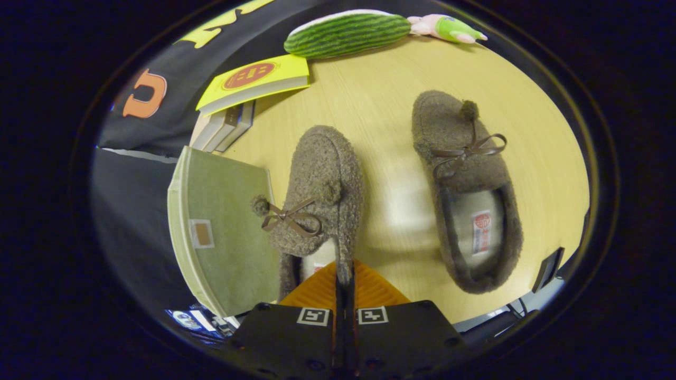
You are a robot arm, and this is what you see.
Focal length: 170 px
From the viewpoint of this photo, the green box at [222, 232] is 17.8 cm away.
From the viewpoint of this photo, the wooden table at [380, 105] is 23.1 cm away.
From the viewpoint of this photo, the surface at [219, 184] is 19.8 cm away.
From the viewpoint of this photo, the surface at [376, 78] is 24.1 cm away.
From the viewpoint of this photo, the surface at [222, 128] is 31.4 cm away.
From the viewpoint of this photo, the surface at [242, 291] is 16.3 cm away.
